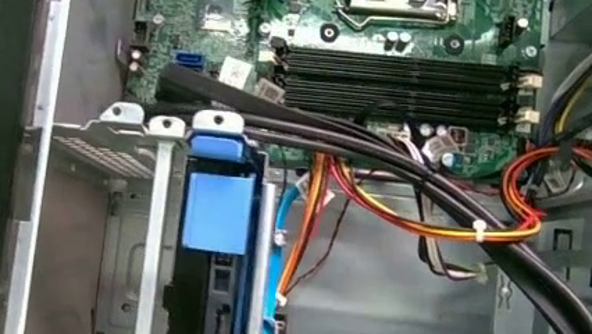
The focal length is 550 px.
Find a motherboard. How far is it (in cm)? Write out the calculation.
Pixel: (374, 0)
Edges: (138, 4), (543, 29)
Apparent size = √((543 − 138)² + (29 − 4)²) = 406 px
Real size ≈ 24.4 cm
Distance from the camera = focal length × real size ÷ apparent size = 550 × 24.4 ÷ 406 = 33.1 cm
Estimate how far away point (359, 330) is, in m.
0.33
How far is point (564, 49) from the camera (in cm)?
33.0
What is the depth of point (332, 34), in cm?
33.0
